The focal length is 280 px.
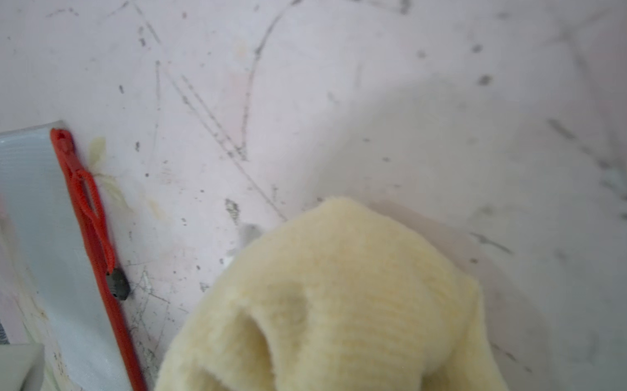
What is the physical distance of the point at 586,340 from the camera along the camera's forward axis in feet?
0.21

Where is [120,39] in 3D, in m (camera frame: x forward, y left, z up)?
(0.138, 0.085, 0.064)

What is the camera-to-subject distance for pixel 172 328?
174 millimetres

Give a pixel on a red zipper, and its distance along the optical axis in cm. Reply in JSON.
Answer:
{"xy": [95, 246], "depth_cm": 19.6}

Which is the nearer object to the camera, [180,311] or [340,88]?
[340,88]

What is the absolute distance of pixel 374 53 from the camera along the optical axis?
0.08 m

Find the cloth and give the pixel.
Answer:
[344, 312]

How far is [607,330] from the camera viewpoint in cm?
6.0

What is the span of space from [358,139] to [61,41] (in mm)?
176

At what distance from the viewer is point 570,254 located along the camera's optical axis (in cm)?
6.2

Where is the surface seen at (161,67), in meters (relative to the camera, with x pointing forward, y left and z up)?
(0.128, 0.063, 0.049)

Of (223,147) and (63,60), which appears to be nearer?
(223,147)

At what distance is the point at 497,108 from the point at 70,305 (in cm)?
34.0

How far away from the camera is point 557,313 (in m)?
0.07

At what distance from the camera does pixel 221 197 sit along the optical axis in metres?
0.12

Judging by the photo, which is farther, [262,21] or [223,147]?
[223,147]

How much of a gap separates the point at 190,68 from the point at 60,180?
157 millimetres

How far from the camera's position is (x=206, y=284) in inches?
5.71

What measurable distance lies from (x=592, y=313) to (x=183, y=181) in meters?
0.15
